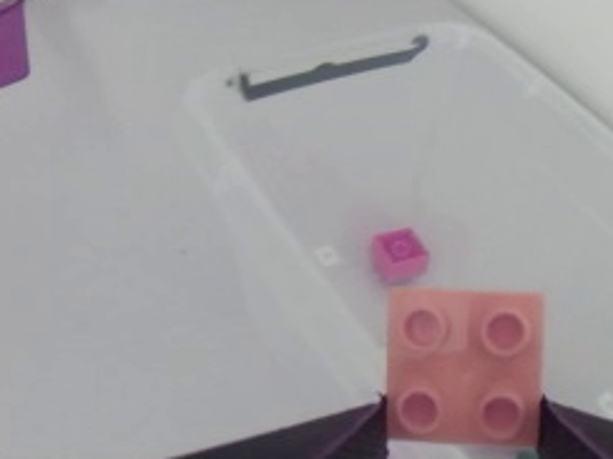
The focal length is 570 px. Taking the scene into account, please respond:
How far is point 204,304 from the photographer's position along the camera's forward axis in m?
0.39

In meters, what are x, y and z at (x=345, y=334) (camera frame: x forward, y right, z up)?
(0.178, 0.012, -0.033)

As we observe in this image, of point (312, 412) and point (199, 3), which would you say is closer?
point (312, 412)

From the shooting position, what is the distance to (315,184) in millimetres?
358

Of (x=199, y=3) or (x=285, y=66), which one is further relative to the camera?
(x=199, y=3)

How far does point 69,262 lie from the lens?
0.41m

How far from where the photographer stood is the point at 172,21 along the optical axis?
661 millimetres

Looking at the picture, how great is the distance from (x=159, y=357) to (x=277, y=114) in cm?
17.5

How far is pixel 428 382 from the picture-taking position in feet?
0.33

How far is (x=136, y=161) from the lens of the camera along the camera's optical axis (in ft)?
1.60

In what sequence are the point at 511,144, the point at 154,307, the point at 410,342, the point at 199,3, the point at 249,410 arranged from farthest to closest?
the point at 199,3, the point at 154,307, the point at 249,410, the point at 511,144, the point at 410,342

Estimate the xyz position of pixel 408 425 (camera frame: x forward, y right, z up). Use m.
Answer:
(0.098, 0.017, -0.036)

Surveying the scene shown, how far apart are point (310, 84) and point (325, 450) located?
258 mm

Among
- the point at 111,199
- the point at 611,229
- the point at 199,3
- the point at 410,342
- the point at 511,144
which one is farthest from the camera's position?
the point at 199,3

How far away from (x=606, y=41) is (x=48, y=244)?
1.920 feet

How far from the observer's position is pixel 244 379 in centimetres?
35.7

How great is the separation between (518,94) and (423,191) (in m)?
0.11

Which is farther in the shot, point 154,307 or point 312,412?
point 154,307

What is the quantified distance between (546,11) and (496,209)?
402mm

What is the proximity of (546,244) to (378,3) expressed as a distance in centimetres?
51.8

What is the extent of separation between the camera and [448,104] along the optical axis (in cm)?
34.7

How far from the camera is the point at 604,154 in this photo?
265 mm

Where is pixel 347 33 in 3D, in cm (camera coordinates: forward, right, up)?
(65.6, 4.0, 23.3)
